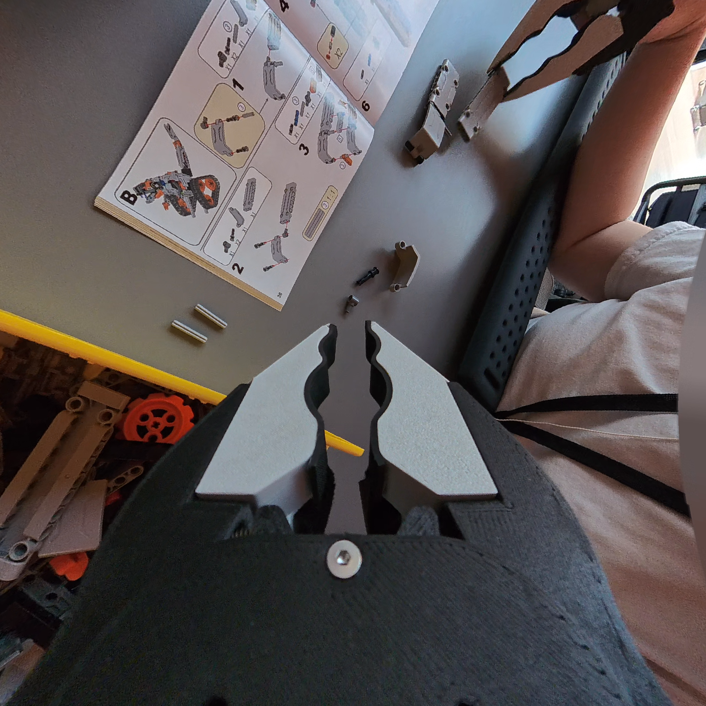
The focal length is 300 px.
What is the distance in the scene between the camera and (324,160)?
22.9 centimetres

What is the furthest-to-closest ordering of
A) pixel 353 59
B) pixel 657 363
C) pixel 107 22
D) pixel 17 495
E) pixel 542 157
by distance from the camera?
pixel 542 157
pixel 657 363
pixel 353 59
pixel 107 22
pixel 17 495

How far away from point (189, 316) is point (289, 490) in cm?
17.6

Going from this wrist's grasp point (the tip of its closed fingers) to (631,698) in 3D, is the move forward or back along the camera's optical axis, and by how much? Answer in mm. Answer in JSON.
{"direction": "back", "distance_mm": 113}

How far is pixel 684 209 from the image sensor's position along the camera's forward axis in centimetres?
146.8

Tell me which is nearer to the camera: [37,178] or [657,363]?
[37,178]

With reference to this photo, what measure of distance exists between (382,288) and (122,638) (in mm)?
276

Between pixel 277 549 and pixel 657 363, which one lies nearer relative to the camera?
pixel 277 549

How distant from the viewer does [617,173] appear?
1.203 ft

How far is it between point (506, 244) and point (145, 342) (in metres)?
0.416

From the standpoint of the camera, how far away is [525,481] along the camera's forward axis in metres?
0.066

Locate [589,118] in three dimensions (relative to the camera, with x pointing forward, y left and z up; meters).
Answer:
(0.416, -0.333, 0.330)

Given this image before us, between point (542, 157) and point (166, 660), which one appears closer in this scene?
point (166, 660)

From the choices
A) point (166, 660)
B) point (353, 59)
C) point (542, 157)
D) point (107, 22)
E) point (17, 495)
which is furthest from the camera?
point (542, 157)

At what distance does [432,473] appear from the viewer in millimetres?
68

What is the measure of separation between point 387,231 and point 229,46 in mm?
166

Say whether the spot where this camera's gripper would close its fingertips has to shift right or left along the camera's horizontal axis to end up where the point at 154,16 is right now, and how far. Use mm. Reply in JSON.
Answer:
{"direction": "left", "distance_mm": 115}

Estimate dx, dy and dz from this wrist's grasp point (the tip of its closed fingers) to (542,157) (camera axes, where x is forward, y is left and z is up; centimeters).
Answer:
(25.8, -26.4, 25.7)

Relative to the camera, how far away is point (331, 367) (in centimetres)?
27.0

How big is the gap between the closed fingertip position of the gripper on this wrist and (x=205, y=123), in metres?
0.166

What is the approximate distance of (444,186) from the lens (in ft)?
1.042

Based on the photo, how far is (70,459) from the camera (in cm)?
14.8

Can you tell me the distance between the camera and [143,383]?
184 millimetres

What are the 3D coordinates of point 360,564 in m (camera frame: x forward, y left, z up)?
(0.050, -0.001, -0.036)

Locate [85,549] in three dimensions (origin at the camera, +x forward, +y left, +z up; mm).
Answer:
(147, 132, -97)

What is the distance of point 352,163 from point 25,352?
24.5 centimetres

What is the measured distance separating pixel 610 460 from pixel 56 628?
0.413 meters
